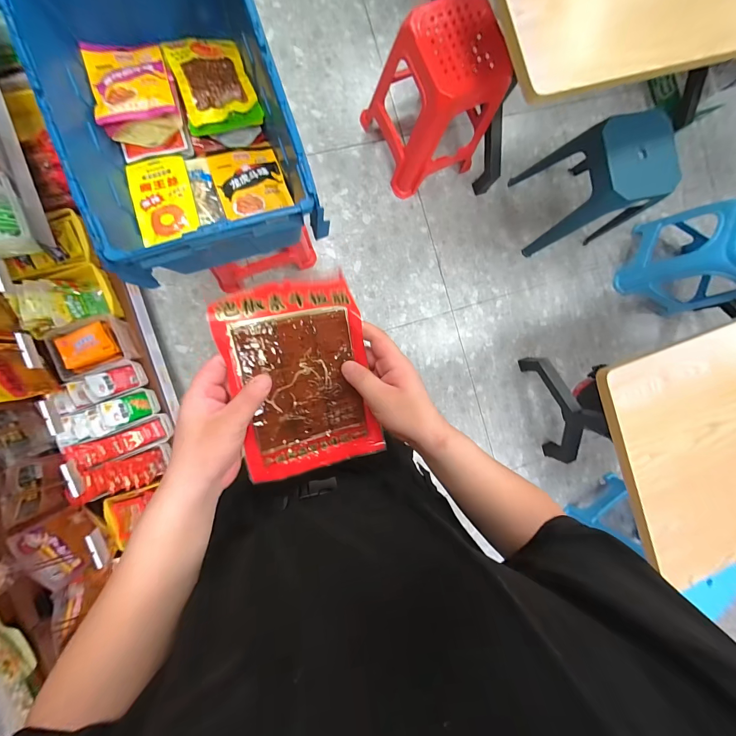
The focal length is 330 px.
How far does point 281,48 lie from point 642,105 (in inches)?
67.92

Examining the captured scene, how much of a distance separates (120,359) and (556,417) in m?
1.79

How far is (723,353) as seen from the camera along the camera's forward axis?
803mm

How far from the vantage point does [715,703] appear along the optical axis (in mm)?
191

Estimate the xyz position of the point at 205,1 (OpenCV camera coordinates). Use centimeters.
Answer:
(-37.6, -85.1, 75.3)

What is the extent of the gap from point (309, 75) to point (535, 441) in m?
1.91

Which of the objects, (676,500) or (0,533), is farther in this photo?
(676,500)

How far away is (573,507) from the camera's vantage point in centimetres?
167.0

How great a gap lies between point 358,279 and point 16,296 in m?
1.11

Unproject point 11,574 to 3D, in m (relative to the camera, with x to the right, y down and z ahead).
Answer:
(-0.812, 0.471, 0.775)

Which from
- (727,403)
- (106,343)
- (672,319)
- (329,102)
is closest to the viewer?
(727,403)

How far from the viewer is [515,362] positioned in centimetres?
152.8

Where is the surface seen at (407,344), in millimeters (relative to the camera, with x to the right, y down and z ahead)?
(178, -104, 1468)

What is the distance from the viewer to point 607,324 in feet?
5.33

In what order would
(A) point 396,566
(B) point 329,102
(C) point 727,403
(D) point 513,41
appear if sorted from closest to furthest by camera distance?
(A) point 396,566 < (D) point 513,41 < (C) point 727,403 < (B) point 329,102

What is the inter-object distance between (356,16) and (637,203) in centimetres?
141.6

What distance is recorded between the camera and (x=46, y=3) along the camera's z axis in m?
0.64

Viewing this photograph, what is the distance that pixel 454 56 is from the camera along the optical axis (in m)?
0.99

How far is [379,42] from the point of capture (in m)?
1.41

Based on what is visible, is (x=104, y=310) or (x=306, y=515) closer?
(x=306, y=515)

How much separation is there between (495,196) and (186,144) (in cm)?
127.7

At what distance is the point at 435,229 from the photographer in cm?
143.9

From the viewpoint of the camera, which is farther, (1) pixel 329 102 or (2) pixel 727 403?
(1) pixel 329 102
